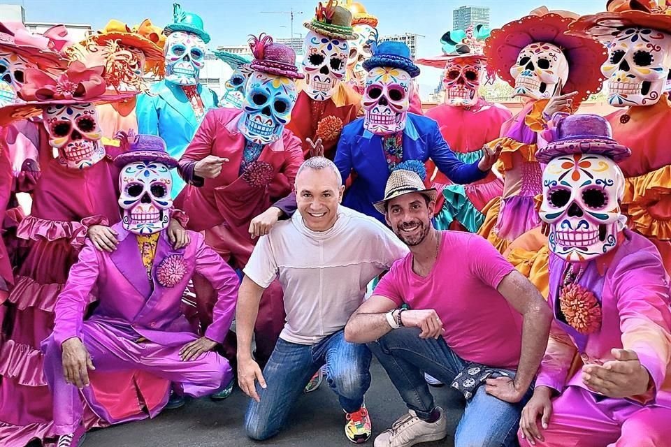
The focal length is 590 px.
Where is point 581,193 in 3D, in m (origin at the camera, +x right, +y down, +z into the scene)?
(0.86, -0.10, 2.07)

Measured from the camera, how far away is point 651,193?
2406 mm

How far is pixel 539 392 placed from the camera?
7.43 feet

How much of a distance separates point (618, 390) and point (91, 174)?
255cm

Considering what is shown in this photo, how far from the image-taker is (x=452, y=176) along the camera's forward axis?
3.60 metres

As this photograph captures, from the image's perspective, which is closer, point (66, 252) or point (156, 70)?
point (66, 252)

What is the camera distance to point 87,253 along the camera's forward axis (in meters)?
2.86

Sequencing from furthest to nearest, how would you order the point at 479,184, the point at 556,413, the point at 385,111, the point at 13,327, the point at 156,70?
the point at 156,70, the point at 479,184, the point at 385,111, the point at 13,327, the point at 556,413

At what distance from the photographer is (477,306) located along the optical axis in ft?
8.25

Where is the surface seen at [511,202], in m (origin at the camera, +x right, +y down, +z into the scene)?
(0.98, -0.11, 3.30)

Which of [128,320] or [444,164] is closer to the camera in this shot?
[128,320]

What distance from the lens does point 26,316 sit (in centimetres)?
295

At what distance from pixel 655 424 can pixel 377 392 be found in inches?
60.6

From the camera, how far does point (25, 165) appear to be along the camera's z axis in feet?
9.69

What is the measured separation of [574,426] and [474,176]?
1.65 m

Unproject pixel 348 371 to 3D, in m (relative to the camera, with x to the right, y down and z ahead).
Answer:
(0.06, 0.68, 2.70)

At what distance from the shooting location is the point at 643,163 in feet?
8.14

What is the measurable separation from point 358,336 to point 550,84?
1.74 meters

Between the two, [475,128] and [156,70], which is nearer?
[475,128]

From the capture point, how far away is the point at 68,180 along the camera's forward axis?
2969 millimetres

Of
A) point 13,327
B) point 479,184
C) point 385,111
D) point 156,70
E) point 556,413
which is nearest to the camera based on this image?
point 556,413

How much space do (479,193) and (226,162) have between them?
182 centimetres

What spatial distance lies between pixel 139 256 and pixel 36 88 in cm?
93
